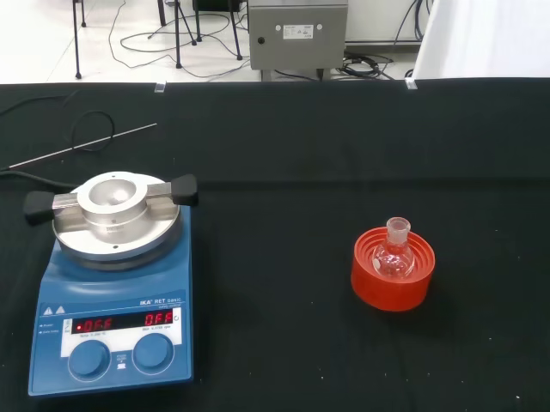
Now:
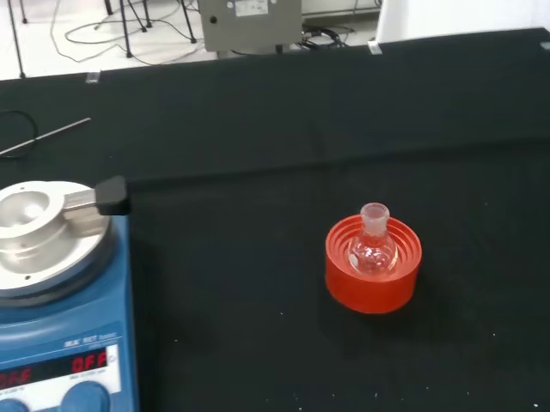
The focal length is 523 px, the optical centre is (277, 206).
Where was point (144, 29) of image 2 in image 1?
[194, 43]
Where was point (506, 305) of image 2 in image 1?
[503, 316]
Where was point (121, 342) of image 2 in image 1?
[184, 306]
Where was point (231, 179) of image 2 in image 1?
[276, 187]
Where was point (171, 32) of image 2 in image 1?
[219, 47]
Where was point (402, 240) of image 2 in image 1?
[419, 252]
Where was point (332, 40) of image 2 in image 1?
[371, 68]
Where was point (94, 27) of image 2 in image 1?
[148, 37]
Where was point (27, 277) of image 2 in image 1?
[115, 247]
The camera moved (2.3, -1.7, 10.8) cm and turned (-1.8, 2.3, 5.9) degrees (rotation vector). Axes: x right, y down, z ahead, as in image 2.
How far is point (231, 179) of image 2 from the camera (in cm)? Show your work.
Match in image 1: (276, 187)
Lens distortion: small
Without the rotation = (276, 187) rotated by (1.8, -2.3, -5.9) degrees = (252, 172)
Disparity in x = 252 - 231 = 21 px
Pixels from centre = 252 - 277 = -25 px
Depth = (focal length * move right - pixels from centre * move ahead) / disparity = (523 * 2.3 - (-25) * 10.8) / 21 = (1202.9 - (-270)) / 21 = 1472.9 / 21 = 70.1 cm
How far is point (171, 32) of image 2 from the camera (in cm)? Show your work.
Match in image 1: (219, 47)
Lens distortion: small
Without the rotation = (219, 47) rotated by (1.8, -2.3, -5.9) degrees = (180, 36)
Disparity in x = 180 - 171 = 9 px, too small to triangulate
Estimated depth ≈ 270.6 cm
